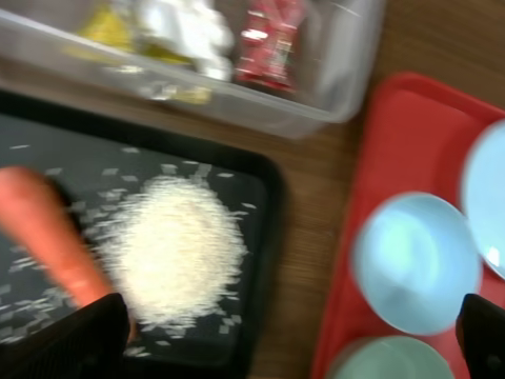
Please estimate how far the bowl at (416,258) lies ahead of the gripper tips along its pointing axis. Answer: 20.3 centimeters in the pointing direction.
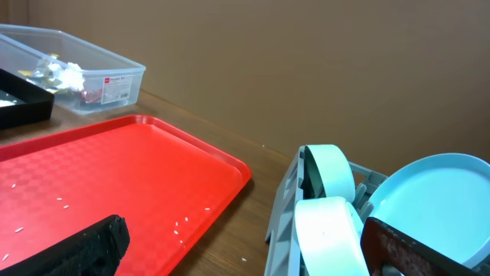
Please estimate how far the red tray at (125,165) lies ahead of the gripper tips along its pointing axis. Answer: 27.5 centimeters in the pointing direction.
